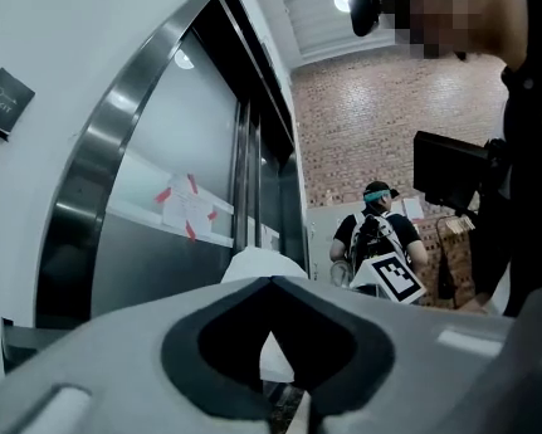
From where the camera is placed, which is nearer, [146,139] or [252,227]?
[146,139]

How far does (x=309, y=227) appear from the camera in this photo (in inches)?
83.22

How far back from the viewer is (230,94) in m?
1.287

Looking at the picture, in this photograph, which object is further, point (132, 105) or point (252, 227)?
point (252, 227)

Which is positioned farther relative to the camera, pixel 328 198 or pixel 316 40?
pixel 316 40

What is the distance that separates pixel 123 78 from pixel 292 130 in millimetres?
2416

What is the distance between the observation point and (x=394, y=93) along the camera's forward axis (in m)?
2.695

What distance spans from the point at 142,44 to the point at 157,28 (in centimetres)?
12.5

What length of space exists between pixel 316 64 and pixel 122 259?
5.100 meters

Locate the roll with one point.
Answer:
[264, 266]

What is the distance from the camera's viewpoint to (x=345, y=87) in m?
3.107

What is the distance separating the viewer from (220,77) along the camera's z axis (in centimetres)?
115.7

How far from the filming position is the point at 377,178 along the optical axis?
2.448m

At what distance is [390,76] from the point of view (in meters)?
2.827

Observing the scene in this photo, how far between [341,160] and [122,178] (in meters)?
2.808

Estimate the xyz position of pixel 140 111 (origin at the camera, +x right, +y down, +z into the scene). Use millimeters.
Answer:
(-492, -375, 553)

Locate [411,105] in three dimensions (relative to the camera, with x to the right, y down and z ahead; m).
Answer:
(2.526, -1.900, 2.520)

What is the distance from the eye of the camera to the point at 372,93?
9.356 feet
